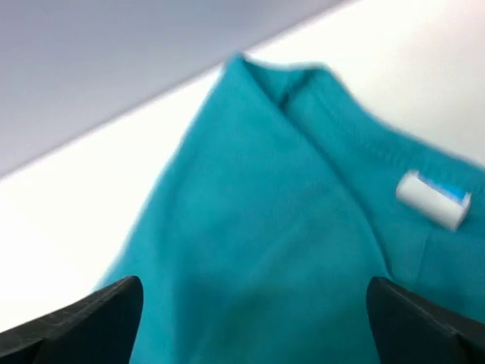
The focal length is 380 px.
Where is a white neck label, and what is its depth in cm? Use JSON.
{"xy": [433, 199], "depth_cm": 15.0}
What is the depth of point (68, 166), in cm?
25.0
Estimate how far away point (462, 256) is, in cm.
13.9
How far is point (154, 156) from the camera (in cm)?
21.9
